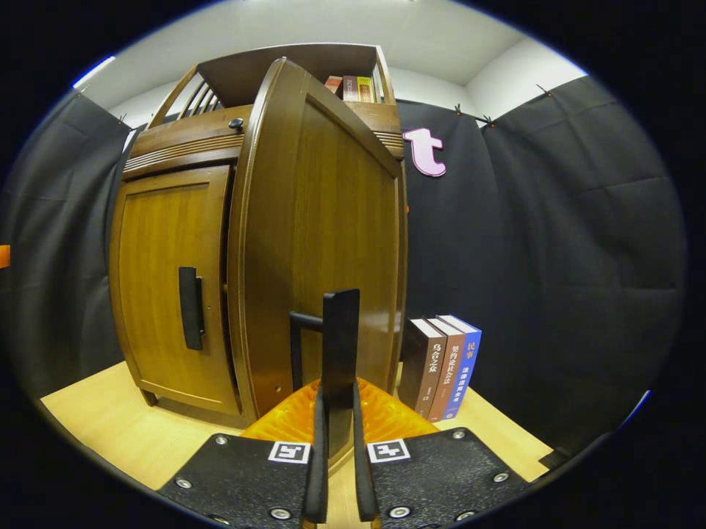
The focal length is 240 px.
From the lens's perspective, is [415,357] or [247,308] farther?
[415,357]

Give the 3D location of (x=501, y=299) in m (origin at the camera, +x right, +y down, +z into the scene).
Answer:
(0.720, 0.183, 0.961)

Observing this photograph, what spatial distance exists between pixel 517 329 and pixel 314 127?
1.135 metres

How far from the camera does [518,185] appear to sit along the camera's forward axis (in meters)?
0.873

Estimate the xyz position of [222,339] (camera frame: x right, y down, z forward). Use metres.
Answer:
(-0.223, 0.147, 0.341)

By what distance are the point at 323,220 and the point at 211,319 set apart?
1.013 ft

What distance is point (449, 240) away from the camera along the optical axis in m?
0.945

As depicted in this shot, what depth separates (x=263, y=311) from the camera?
11.6 centimetres

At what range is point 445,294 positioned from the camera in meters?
0.936

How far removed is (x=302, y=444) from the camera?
0.191 ft

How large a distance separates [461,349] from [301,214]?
0.467m

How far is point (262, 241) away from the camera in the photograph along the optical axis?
0.117m

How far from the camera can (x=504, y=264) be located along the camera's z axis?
38.18 inches

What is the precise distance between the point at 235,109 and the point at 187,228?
281mm

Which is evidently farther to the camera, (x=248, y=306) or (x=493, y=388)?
(x=493, y=388)

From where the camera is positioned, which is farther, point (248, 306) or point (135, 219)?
point (135, 219)

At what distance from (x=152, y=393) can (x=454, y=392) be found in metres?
0.791

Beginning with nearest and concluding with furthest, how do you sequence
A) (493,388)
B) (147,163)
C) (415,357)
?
(147,163) < (415,357) < (493,388)

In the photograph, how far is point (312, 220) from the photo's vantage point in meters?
0.160

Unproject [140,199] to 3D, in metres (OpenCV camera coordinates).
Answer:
(-0.401, -0.148, 0.293)

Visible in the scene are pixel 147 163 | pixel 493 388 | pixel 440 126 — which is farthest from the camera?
pixel 440 126

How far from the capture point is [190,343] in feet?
0.973

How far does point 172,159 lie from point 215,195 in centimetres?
13.9
